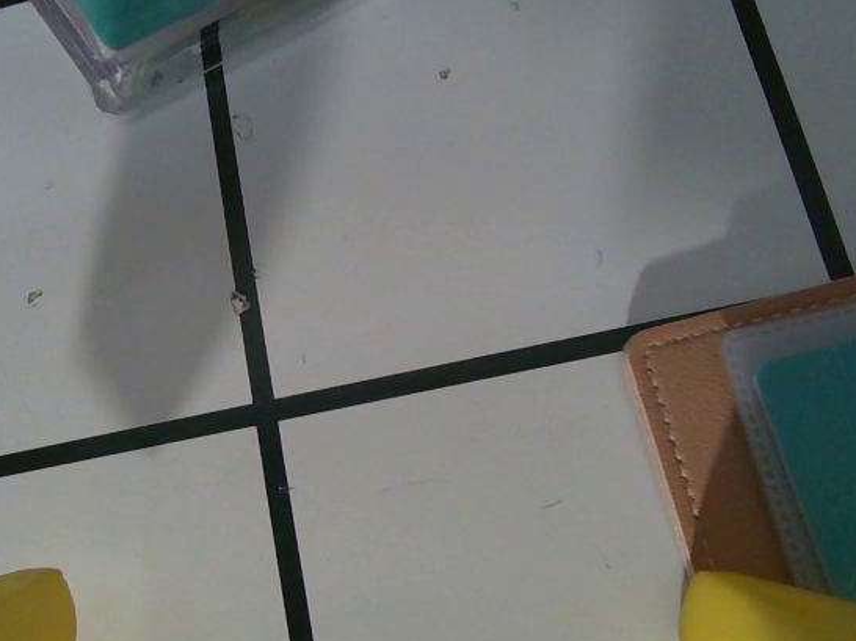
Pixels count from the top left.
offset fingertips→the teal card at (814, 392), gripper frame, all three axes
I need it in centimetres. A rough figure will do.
right 7 cm, up 3 cm and forward 2 cm

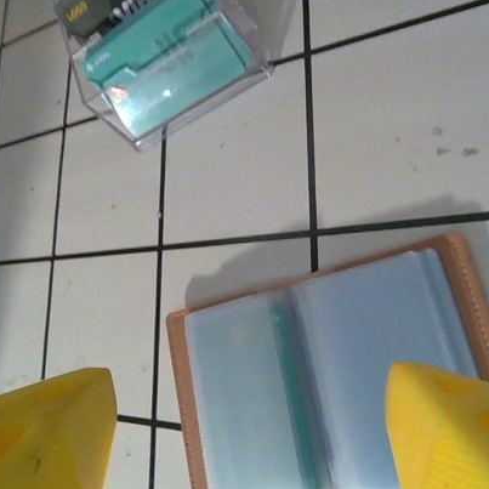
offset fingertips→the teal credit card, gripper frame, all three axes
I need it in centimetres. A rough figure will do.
left 4 cm, up 3 cm and forward 21 cm

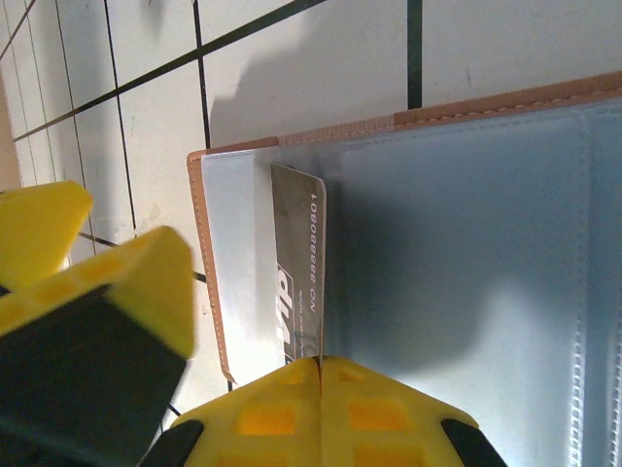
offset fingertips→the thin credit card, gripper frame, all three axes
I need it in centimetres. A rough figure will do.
left 1 cm, up 4 cm and forward 2 cm

